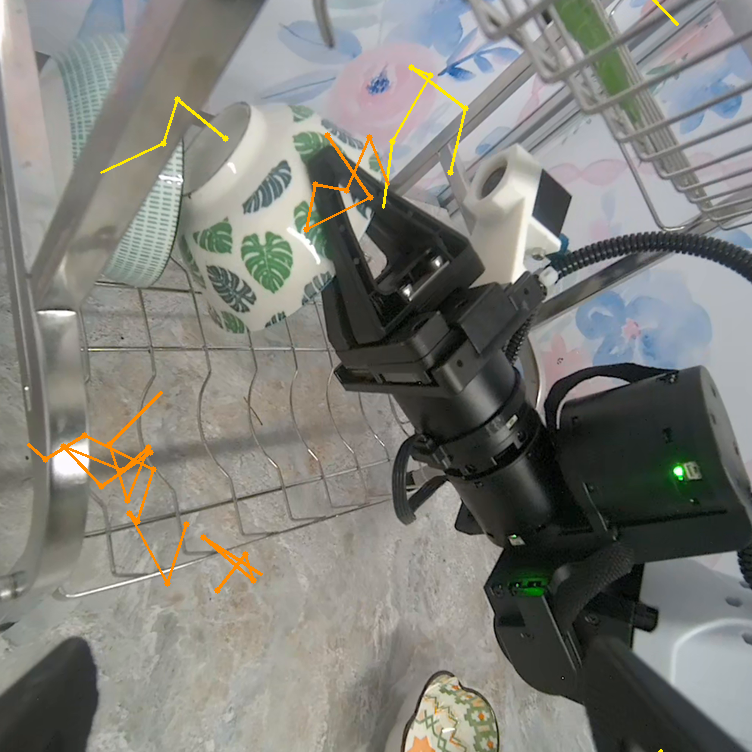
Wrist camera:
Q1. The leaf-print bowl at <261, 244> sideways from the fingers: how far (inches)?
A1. 1.4 to the left

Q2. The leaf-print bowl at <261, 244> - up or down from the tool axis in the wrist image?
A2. up

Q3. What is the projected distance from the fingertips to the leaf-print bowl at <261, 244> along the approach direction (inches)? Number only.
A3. 6.4

